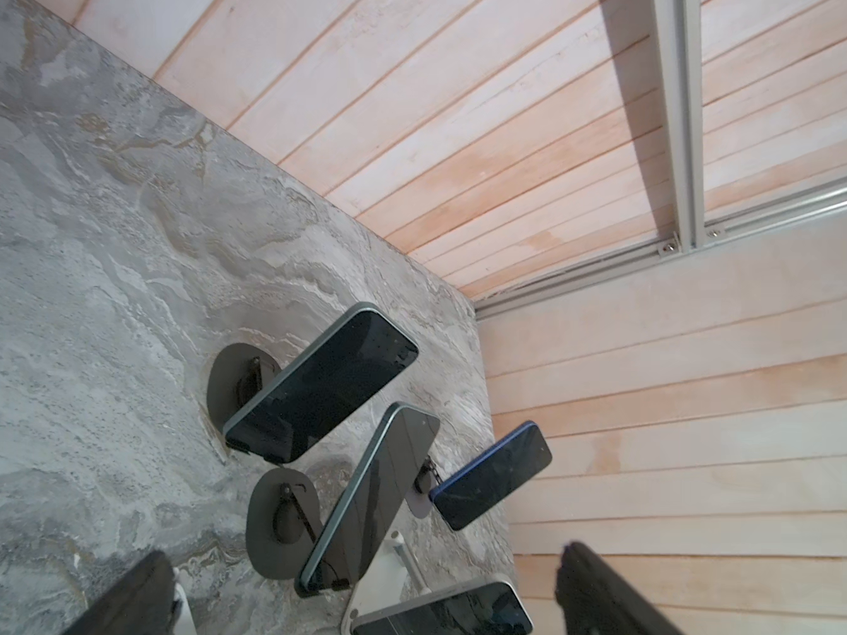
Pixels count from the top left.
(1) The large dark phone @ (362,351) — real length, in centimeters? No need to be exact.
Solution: 14 cm
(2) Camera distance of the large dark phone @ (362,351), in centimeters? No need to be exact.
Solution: 29 cm
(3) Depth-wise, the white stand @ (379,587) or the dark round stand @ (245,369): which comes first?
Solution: the dark round stand
